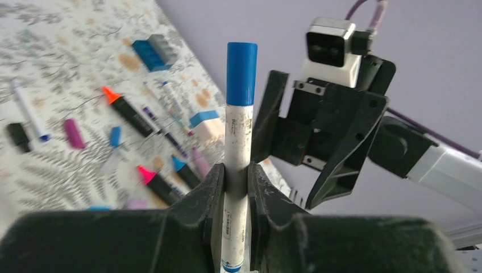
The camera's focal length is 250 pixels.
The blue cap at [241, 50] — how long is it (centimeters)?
3.0 cm end to end.
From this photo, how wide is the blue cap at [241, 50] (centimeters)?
I'd estimate 1.4 cm.
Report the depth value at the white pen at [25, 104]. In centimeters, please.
Its depth is about 28.4 cm.
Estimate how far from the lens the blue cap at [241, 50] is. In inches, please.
Approximately 4.6 in.
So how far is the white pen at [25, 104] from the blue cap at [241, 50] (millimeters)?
Close to 304 mm.
